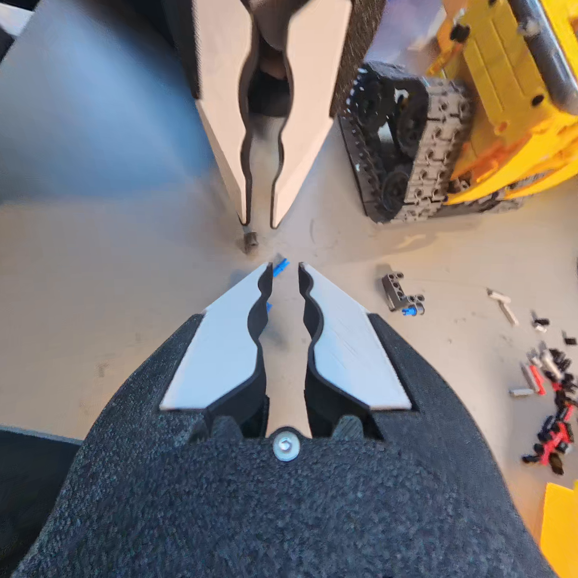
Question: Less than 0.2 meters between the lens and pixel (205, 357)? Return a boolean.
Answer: true

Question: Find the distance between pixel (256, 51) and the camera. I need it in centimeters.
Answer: 11.2 centimeters

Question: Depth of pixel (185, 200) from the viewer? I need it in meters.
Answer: 0.166 meters

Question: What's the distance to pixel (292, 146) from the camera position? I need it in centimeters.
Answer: 12.5 centimeters

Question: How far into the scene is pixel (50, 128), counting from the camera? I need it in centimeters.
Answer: 15.1 centimeters

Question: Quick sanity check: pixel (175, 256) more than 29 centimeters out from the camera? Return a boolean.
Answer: false

